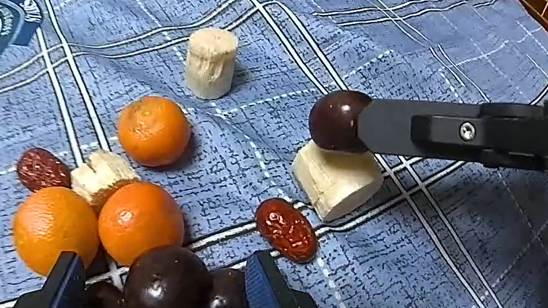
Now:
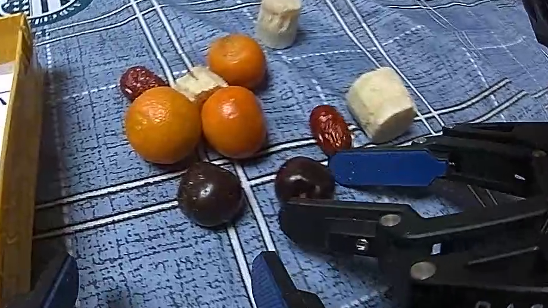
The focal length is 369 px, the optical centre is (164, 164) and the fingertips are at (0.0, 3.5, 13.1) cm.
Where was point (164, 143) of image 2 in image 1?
[50, 263]
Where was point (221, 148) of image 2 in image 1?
[122, 261]
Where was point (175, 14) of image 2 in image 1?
[88, 65]
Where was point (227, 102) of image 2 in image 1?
[127, 207]
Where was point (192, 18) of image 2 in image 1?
[108, 69]
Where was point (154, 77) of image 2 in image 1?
[53, 161]
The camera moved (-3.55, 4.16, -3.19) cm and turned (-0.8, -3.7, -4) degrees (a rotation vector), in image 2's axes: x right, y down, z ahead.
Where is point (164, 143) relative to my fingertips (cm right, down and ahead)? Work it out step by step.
In image 1: (50, 263)
Lens distortion: small
Corrected for the turn = (50, 263) rotated by (0.8, 3.7, 4) degrees = (70, 249)
Disparity in y = 249 - 143 = 106 px
Pixels from centre = 249 - 164 = 85 px
Depth = (focal length × move down - pixels from centre × move ahead) / disparity = (369 × 4.16 - 85 × (-3.19)) / 106 = (1535.04 - (-271.15)) / 106 = 1806.19 / 106 = 17.0 cm
Right of the camera = (x - centre x) × depth / focal length = (164 - 164) × 17.0 / 369 = 0.0 cm
Down from the camera = (y - centre y) × depth / focal length = (143 - 164) × 17.0 / 369 = -1.0 cm
Offset = (right, down, depth) - fingertips = (0.0, -1.0, 17.0) - (0.0, 3.5, 13.1) = (0.0, -4.5, 3.9) cm
Would closing now pinch that exact spot? no
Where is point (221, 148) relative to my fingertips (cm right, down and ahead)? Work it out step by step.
In image 1: (122, 261)
Lens distortion: small
Corrected for the turn = (122, 261) rotated by (0.8, 3.7, 4) degrees = (140, 253)
Disparity in y = 253 - 148 = 105 px
Pixels from centre = 253 - 164 = 89 px
Depth = (focal length × move down - pixels from centre × move ahead) / disparity = (369 × 4.16 - 89 × (-3.19)) / 105 = (1535.04 - (-283.91)) / 105 = 1818.95 / 105 = 17.3 cm
Right of the camera = (x - centre x) × depth / focal length = (221 - 164) × 17.3 / 369 = 2.7 cm
Down from the camera = (y - centre y) × depth / focal length = (148 - 164) × 17.3 / 369 = -0.8 cm
Offset = (right, down, depth) - fingertips = (2.7, -0.8, 17.3) - (0.0, 3.5, 13.1) = (2.7, -4.3, 4.2) cm
Would closing now pinch that exact spot? no
